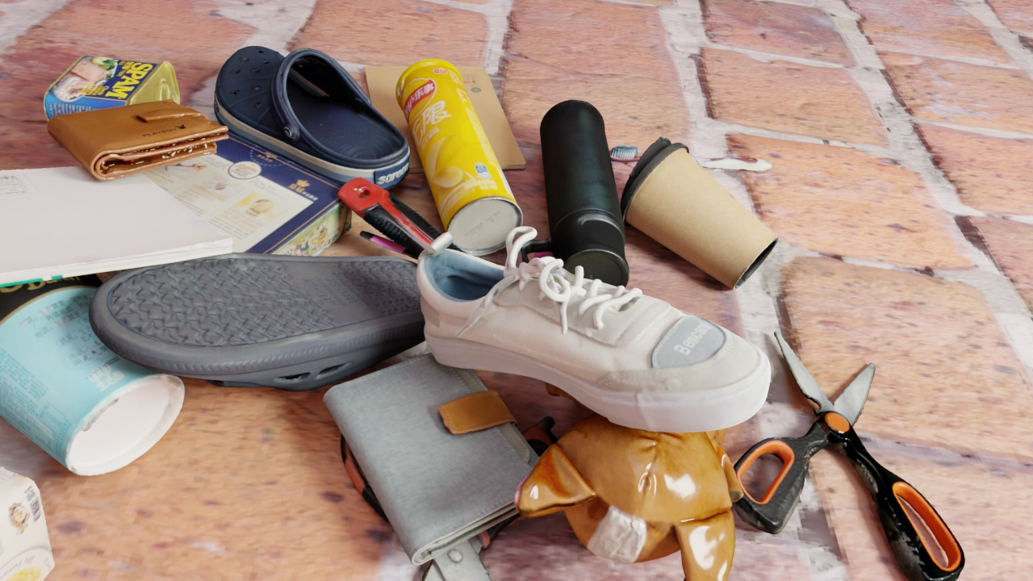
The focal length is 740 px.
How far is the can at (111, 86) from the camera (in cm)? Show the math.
Opposite edges: (44, 96), (177, 79)
True size across the view ≈ 12.9 cm
Size in the image = sqrt((177 - 44)^2 + (96 - 79)^2) = 134 px
Depth = focal length * true size / size in the image = 740 * 12.9 / 134 = 71.2 cm
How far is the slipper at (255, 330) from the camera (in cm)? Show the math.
Opposite edges: (89, 315), (422, 326)
True size across the view ≈ 23.2 cm
Size in the image = sqrt((422 - 89)^2 + (326 - 315)^2) = 333 px
Depth = focal length * true size / size in the image = 740 * 23.2 / 333 = 51.6 cm
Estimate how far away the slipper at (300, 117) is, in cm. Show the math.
Opposite edges: (221, 67), (410, 157)
True size across the view ≈ 20.2 cm
Size in the image = sqrt((410 - 221)^2 + (157 - 67)^2) = 209 px
Depth = focal length * true size / size in the image = 740 * 20.2 / 209 = 71.5 cm
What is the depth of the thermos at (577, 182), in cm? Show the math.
Opposite edges: (591, 104), (571, 272)
True size across the view ≈ 15.6 cm
Size in the image = sqrt((591 - 571)^2 + (272 - 104)^2) = 169 px
Depth = focal length * true size / size in the image = 740 * 15.6 / 169 = 68.3 cm
